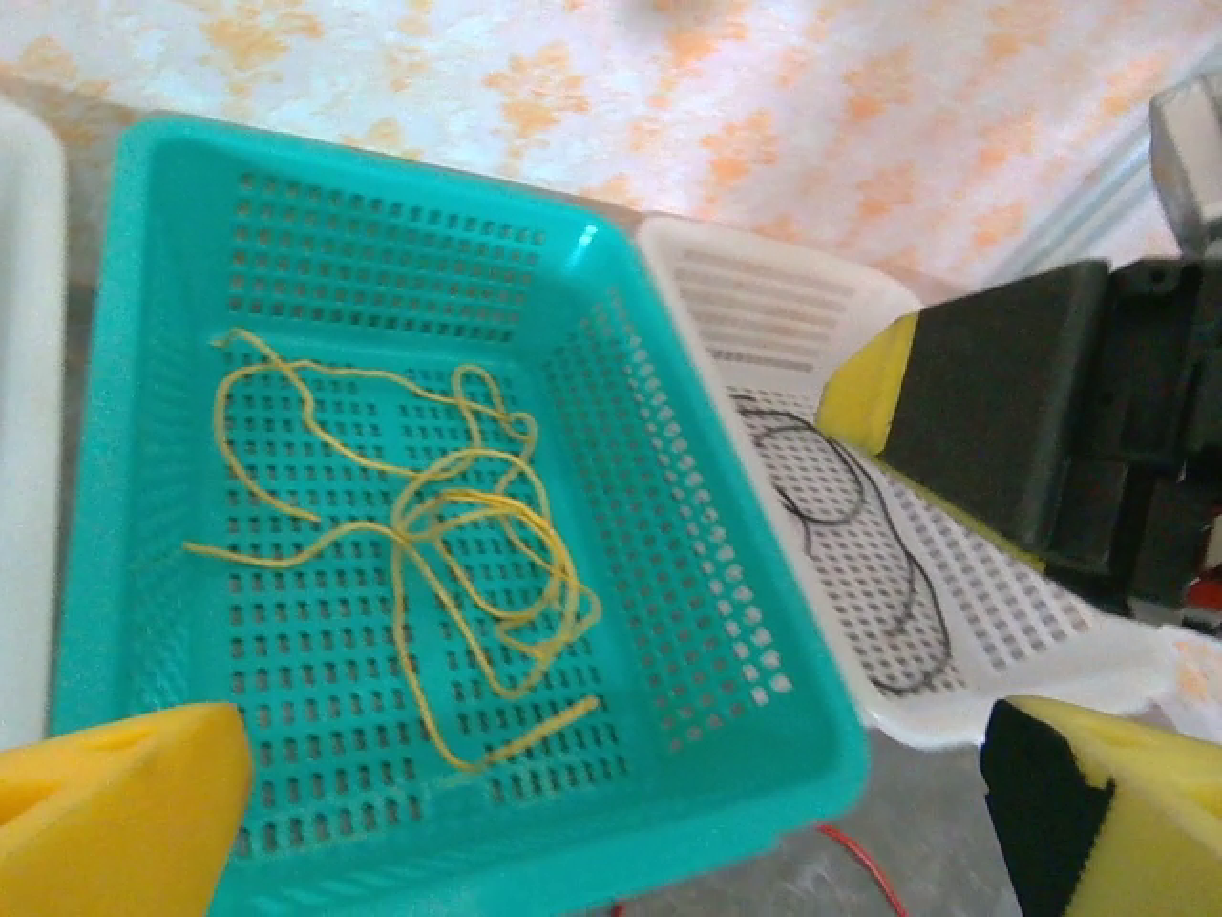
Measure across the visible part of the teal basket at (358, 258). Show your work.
True span: about 26.5 cm
Opposite edges: (77, 502), (796, 581)
Span in pixels = sqrt((796 - 77)^2 + (581 - 502)^2) = 723 px
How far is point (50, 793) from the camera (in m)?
0.070
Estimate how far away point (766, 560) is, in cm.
33.1
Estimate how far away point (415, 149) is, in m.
0.402
